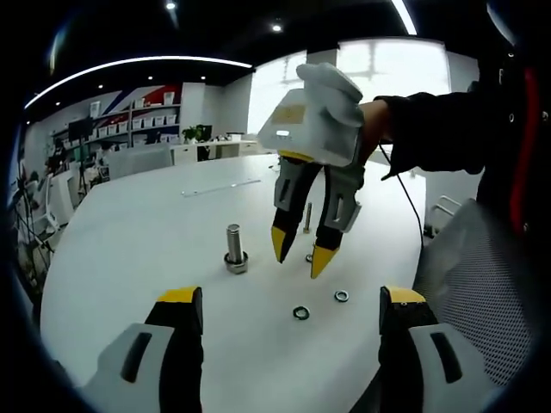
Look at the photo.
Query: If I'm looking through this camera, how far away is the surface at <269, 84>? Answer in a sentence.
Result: In camera coordinates, the surface at <269, 84> has a depth of 338.6 centimetres.
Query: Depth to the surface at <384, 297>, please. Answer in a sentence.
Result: The depth of the surface at <384, 297> is 9.0 centimetres.
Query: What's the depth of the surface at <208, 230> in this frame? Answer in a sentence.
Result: The photo places the surface at <208, 230> at a depth of 33.6 centimetres.
